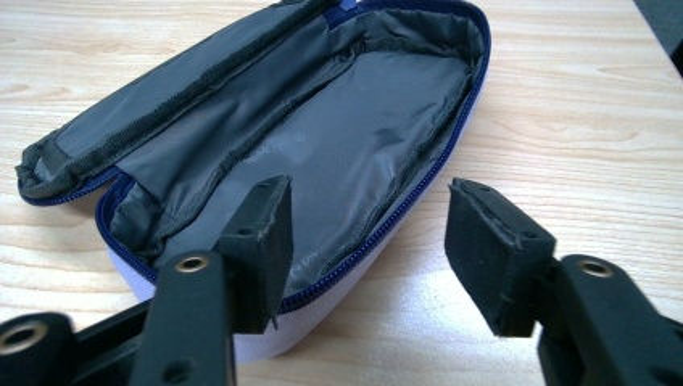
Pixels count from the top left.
What's the distance from my viewpoint to the pouch at (322, 137), in centimeters? Number only.
Answer:
20.8
Depth reading at pixel (240, 166), in centimeters? Number only.
Answer:
20.0
please estimate depth for pixel (387, 179)
Answer in centimeters. Number only.
Answer:
18.4
Depth of pixel (596, 78) from the viewer, in centimeters? Number only.
Answer:
22.8
